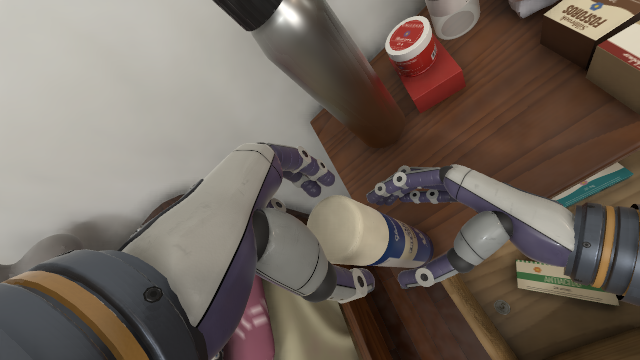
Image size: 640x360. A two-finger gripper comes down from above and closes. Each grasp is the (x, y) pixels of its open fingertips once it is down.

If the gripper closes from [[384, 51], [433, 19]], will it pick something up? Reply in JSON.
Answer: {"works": false, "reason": "slips"}

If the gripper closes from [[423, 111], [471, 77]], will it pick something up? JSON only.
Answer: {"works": false, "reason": "finger_hits_object"}

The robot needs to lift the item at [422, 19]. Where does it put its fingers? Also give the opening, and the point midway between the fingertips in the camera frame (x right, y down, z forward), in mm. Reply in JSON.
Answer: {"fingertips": [[391, 69], [440, 37]], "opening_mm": 79, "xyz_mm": [148, -196, 367]}

